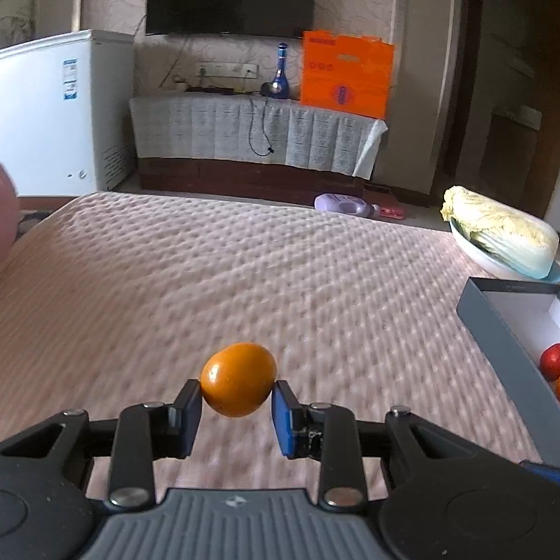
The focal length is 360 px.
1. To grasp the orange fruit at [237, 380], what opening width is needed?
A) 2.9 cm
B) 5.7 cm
A
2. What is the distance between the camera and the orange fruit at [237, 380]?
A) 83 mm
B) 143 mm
B
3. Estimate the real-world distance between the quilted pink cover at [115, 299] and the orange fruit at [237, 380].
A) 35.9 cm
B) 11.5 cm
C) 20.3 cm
C
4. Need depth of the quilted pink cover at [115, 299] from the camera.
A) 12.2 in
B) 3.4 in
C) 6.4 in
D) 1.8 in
A
